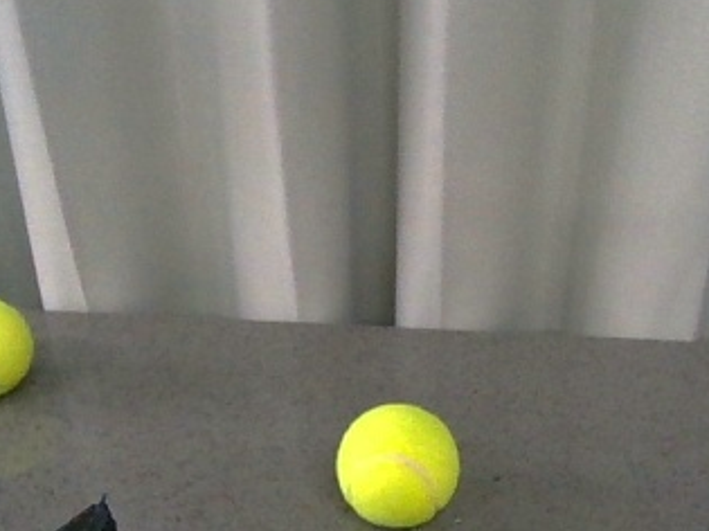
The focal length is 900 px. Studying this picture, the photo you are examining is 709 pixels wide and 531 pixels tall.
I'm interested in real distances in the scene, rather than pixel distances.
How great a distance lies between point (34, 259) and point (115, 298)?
0.066 meters

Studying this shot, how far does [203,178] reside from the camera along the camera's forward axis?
26.91 inches

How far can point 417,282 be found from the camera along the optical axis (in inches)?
26.64

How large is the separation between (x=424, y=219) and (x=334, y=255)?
0.080 metres

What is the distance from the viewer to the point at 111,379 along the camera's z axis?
0.630 metres

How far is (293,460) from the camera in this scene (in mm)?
545

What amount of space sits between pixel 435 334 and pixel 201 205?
0.204 meters

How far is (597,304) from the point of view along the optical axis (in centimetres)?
69.0

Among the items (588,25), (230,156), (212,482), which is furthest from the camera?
(230,156)

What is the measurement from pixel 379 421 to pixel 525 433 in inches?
5.29

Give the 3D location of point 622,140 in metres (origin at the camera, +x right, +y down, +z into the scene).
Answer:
(0.188, -0.087, 0.628)

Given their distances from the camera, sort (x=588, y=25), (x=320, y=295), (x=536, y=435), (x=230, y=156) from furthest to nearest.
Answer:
(x=320, y=295) → (x=230, y=156) → (x=588, y=25) → (x=536, y=435)

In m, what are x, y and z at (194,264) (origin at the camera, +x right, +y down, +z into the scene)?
(-0.126, 0.000, 0.725)

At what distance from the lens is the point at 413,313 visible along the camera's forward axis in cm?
69.2

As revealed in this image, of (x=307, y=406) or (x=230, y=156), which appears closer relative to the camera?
(x=307, y=406)

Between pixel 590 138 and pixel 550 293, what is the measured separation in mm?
133

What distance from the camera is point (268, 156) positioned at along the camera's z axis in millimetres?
635

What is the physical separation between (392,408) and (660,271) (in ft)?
0.894

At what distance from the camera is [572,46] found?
615 millimetres

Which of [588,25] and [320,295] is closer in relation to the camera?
[588,25]

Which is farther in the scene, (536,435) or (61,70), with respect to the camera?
(61,70)

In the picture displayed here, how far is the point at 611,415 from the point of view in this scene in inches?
23.10

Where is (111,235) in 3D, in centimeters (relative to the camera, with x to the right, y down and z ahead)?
(-18.3, -2.2, 69.4)
